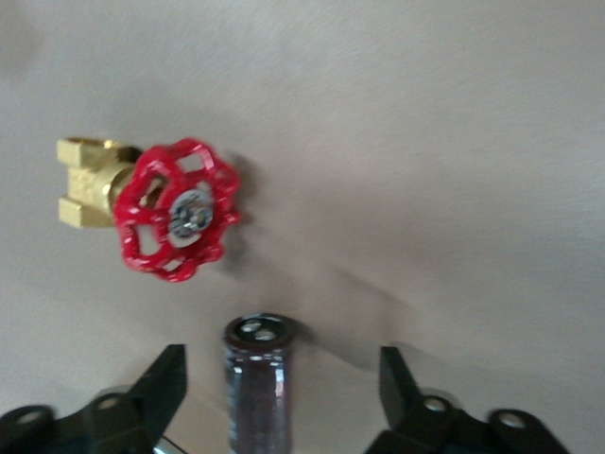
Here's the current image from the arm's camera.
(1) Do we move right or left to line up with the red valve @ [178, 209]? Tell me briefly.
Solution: For the red valve @ [178, 209], it's left.
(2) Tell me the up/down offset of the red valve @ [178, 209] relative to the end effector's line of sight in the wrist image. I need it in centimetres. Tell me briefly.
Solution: Around 7.3 centimetres up, I think.
